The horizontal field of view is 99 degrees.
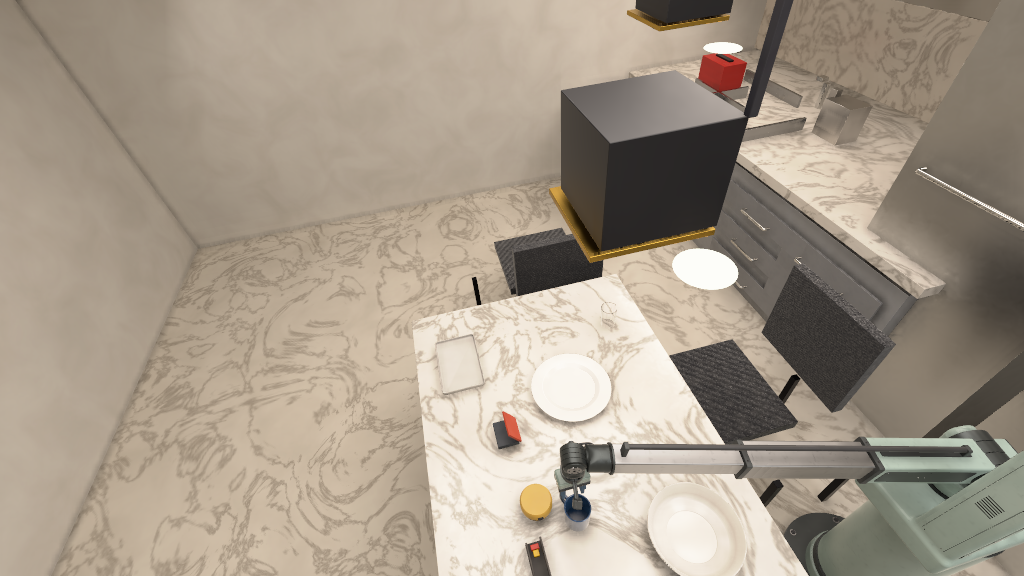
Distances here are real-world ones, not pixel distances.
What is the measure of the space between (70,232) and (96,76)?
1.168m

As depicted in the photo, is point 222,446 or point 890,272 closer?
point 890,272

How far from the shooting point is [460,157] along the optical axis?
4.062 metres

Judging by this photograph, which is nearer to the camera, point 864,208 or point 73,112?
point 864,208

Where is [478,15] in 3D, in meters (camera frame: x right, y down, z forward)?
(-0.253, -2.061, 3.337)

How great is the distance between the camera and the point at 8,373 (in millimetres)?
2164

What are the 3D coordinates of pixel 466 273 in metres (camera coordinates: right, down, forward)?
(-0.361, -0.115, 3.503)

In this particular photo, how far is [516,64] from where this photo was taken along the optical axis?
3637mm

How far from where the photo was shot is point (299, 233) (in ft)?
13.418

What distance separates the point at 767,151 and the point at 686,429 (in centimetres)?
200.6

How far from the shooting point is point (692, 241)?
11.701ft

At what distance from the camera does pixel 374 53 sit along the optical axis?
10.955 feet

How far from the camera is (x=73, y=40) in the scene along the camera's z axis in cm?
287.9

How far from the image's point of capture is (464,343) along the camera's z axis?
1989 mm

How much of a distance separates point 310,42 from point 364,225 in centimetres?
150.3

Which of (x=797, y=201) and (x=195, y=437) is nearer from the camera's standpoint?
(x=797, y=201)

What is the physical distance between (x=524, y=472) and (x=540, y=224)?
2.643 meters

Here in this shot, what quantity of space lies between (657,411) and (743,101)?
2.720 metres

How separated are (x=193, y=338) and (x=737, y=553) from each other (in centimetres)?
358.4

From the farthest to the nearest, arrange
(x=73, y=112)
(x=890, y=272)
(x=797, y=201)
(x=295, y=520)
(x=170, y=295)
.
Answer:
1. (x=170, y=295)
2. (x=73, y=112)
3. (x=797, y=201)
4. (x=295, y=520)
5. (x=890, y=272)

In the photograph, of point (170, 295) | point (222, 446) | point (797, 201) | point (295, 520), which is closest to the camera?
point (295, 520)

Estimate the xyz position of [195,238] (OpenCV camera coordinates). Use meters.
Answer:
(-2.849, -0.445, 3.970)

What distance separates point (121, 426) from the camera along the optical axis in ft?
8.960
